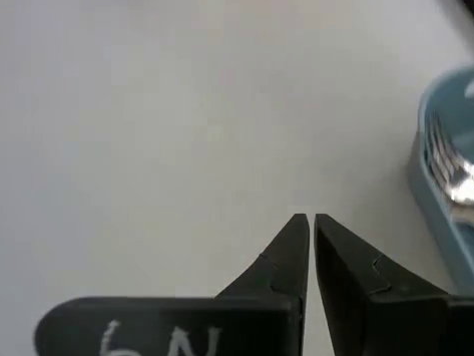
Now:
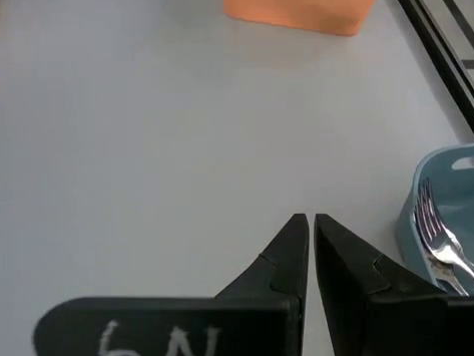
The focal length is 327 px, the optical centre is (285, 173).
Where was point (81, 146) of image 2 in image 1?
[57, 136]
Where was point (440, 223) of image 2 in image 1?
[458, 157]
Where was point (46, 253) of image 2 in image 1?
[44, 253]
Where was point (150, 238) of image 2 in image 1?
[145, 222]
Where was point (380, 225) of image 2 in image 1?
[389, 169]
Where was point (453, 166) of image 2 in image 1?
[466, 91]
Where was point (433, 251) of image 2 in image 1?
[452, 190]
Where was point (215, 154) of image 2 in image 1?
[199, 121]
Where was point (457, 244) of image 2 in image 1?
out of view
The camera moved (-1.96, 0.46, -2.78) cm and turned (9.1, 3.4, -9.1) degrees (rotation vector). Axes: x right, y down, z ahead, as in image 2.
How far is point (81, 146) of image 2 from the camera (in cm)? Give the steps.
Match in image 1: (57, 136)
Lens distortion: small
Without the rotation = (57, 136) rotated by (-9.1, -3.4, 9.1) degrees = (36, 149)
Disparity in x = 36 - 81 = -45 px
Pixels from centre = 36 - 285 = -249 px
Depth = (focal length × move right - pixels from centre × move ahead) / disparity = (327 × (-1.96) - (-249) × (-2.78)) / (-45) = (-640.92 - 692.22) / (-45) = -1333.14 / (-45) = 29.6 cm
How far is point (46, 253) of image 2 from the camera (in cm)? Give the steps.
Match in image 1: (44, 253)
Lens distortion: small
Without the rotation = (44, 253) rotated by (-9.1, -3.4, 9.1) degrees = (-14, 270)
Disparity in x = -14 - 46 = -60 px
Pixels from centre = -14 - 285 = -299 px
Depth = (focal length × move right - pixels from centre × move ahead) / disparity = (327 × (-1.96) - (-299) × (-2.78)) / (-60) = (-640.92 - 831.22) / (-60) = -1472.14 / (-60) = 24.5 cm
